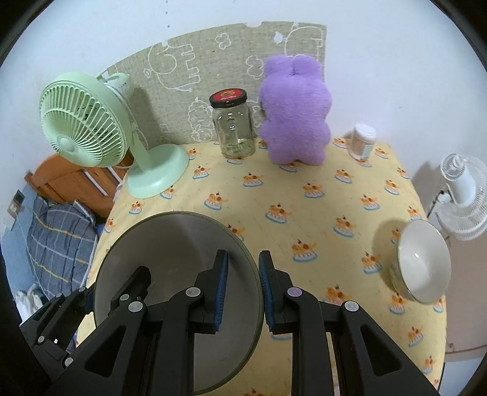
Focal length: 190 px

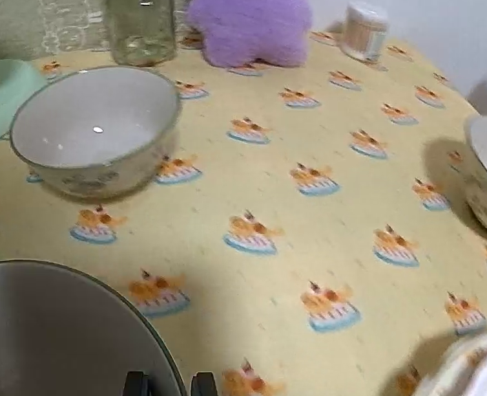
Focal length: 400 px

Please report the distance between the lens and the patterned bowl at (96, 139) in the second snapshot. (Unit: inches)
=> About 12.0 inches.
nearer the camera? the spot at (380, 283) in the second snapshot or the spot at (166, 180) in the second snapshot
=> Should be the spot at (380, 283) in the second snapshot.
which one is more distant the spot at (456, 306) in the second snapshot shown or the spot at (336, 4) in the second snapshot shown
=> The spot at (336, 4) in the second snapshot shown.
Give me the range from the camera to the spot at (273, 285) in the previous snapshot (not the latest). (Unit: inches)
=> I'd say 3.3 inches.
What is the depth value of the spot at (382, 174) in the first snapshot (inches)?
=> I'd estimate 12.6 inches.
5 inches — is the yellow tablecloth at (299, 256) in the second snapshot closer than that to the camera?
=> no
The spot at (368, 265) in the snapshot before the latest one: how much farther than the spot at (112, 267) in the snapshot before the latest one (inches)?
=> By about 4.6 inches.
